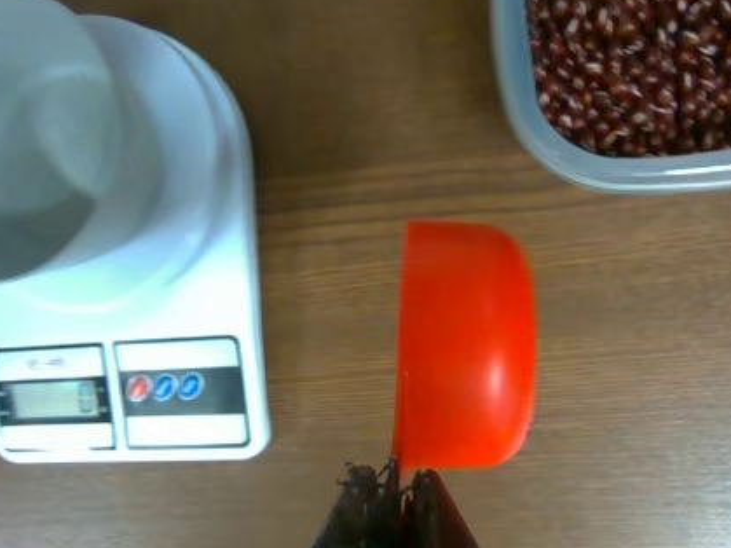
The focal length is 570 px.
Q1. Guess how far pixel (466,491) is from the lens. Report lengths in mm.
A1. Pixel (466,491) sits about 270 millimeters away.

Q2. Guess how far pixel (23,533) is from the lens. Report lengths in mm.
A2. Pixel (23,533) sits about 325 millimeters away.

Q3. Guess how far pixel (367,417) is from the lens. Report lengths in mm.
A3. Pixel (367,417) sits about 283 millimeters away.

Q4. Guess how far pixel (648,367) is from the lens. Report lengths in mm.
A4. Pixel (648,367) sits about 253 millimeters away.

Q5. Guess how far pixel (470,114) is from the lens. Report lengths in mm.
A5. Pixel (470,114) sits about 280 millimeters away.

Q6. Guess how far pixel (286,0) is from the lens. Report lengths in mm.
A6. Pixel (286,0) sits about 307 millimeters away.

